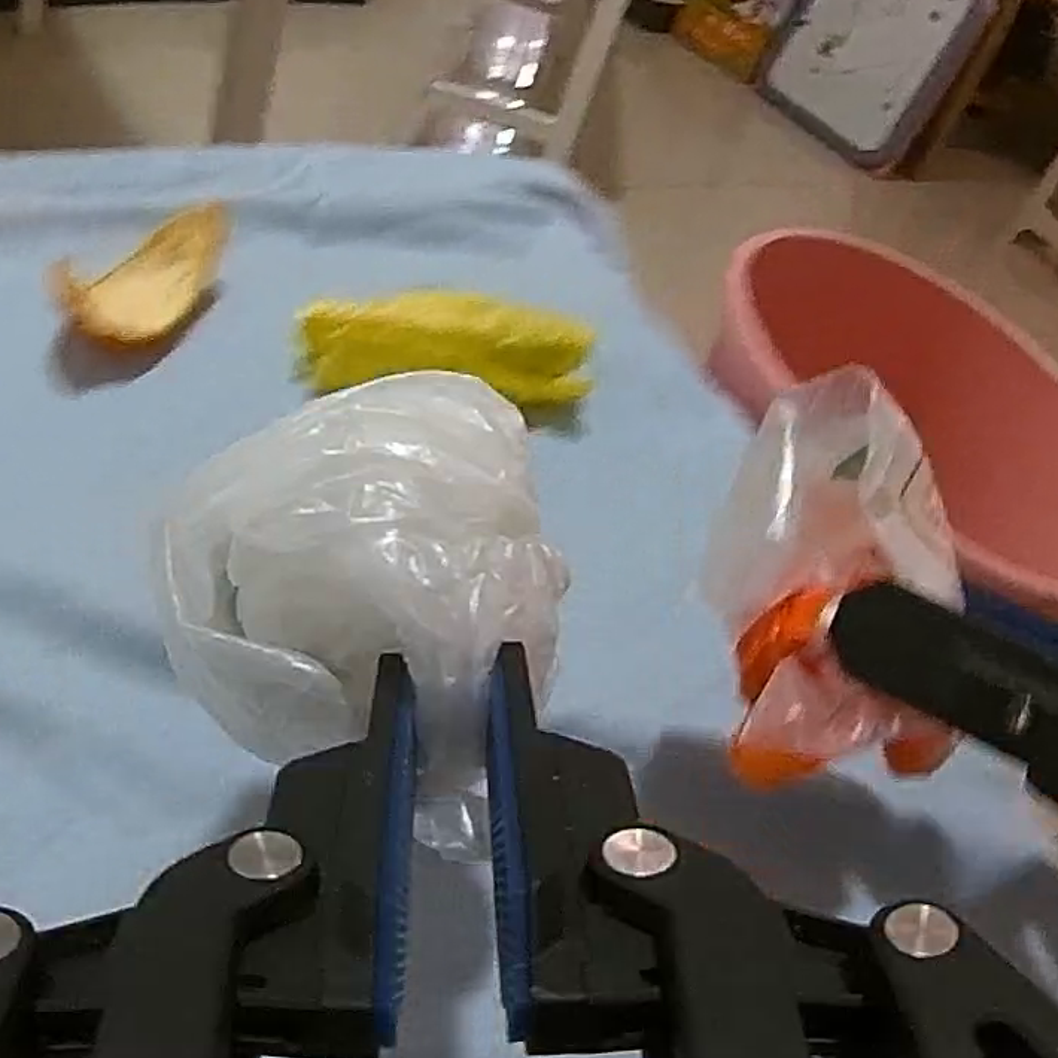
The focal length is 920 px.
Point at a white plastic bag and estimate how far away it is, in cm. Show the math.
Location: (374, 525)
Edge pixels: (170, 659), (551, 548)
Span in the image = sqrt((551 - 170)**2 + (659 - 548)**2) = 397 px
Real span ~ 6.0 cm
Distance = focal length * real span / span in the image = 920 * 6.0 / 397 = 13.9 cm
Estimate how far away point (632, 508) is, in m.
0.285
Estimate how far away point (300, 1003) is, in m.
0.064
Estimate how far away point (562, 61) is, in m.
2.014
